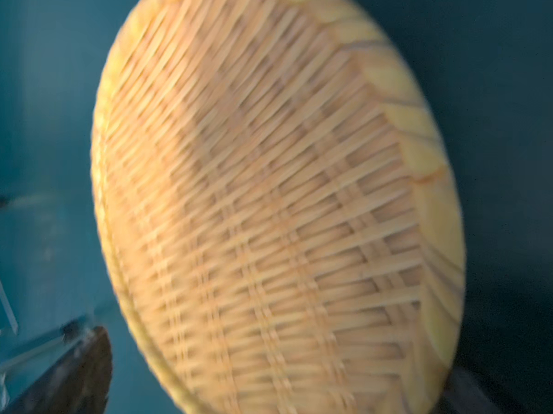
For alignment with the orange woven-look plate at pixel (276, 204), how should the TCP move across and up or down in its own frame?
You'd move 0.9 cm to the right and 3.1 cm up.
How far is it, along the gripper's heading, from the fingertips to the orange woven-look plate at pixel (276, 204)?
2.8 cm in the pointing direction.
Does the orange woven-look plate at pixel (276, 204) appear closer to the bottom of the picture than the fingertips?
No.
